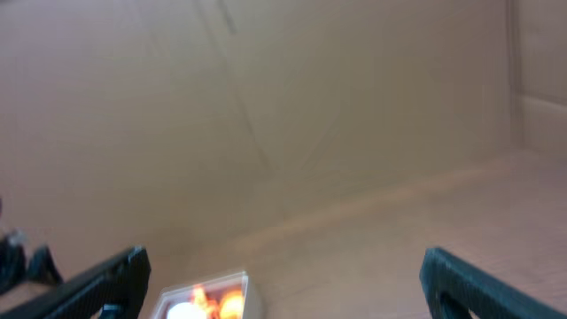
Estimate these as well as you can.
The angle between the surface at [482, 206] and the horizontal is 0°.
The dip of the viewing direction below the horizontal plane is 21°.
